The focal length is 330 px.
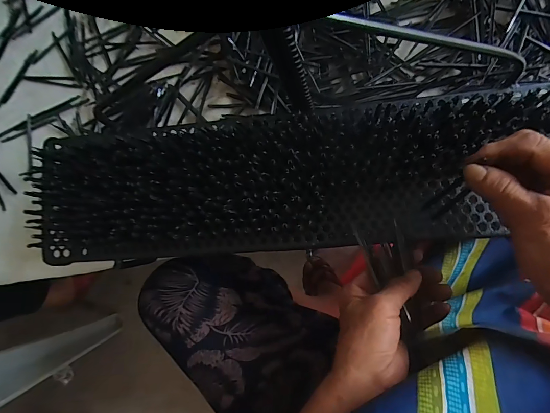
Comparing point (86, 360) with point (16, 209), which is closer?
point (16, 209)

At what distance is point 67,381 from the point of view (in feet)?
3.809

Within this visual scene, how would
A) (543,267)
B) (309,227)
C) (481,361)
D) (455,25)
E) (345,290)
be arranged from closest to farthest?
(543,267)
(481,361)
(345,290)
(309,227)
(455,25)

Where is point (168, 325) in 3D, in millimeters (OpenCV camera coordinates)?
(-125, 143, 408)

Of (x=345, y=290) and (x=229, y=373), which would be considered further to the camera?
(x=229, y=373)

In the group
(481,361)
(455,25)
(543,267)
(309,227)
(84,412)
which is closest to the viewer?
(543,267)

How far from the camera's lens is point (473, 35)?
357 millimetres

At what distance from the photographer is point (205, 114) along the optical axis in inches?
17.36

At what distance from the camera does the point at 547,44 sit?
1.122 feet

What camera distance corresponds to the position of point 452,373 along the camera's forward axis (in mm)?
214

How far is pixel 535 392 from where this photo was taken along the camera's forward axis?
199 millimetres

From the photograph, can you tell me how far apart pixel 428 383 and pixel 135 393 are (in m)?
1.271

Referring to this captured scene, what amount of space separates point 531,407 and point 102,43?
0.613 metres

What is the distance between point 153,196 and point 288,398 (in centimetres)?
26.6

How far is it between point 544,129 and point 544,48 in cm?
12.8

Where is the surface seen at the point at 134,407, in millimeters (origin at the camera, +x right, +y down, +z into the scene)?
(-477, 694, 1191)

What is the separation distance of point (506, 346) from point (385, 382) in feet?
0.326

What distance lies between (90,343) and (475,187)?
1.180 m

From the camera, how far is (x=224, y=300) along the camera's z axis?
41.8cm

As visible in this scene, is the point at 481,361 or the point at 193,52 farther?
the point at 193,52

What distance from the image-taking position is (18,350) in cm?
83.6

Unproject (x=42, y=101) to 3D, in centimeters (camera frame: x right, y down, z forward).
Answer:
(-32.9, -15.1, 50.8)

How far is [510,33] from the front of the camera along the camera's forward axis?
1.141 ft
